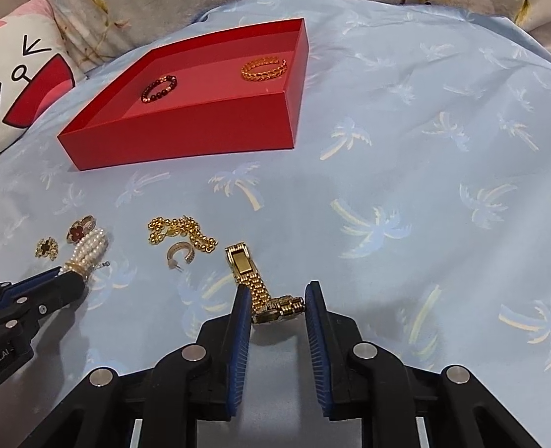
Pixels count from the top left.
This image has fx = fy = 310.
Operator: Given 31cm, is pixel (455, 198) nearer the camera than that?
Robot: Yep.
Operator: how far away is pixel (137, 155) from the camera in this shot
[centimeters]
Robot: 25.9cm.
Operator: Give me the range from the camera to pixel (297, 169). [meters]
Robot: 0.219m.
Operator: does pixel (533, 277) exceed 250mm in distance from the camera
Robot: Nope.
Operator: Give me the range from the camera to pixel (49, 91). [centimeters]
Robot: 46.5cm.
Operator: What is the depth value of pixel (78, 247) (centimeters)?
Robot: 18.5cm.
